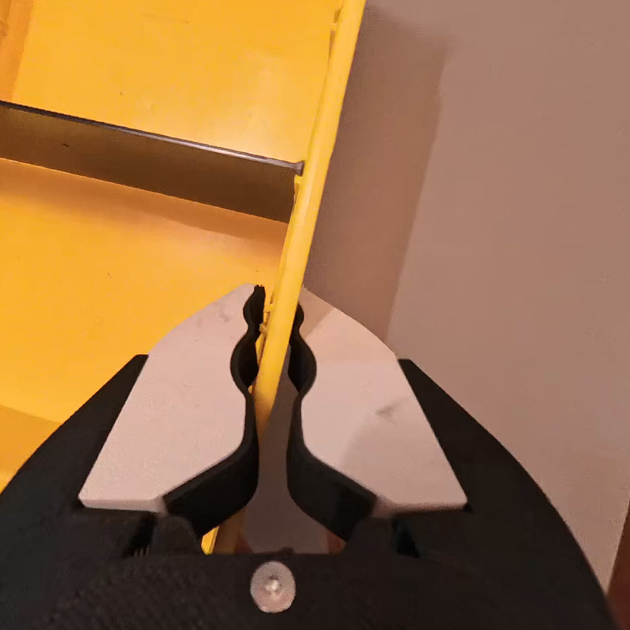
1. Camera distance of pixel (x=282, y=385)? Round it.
20cm
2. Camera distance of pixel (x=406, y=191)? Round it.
21cm
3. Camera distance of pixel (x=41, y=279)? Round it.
19cm
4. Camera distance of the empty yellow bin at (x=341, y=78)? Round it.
10cm
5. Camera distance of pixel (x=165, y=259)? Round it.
19cm
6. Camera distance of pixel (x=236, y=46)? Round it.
19cm
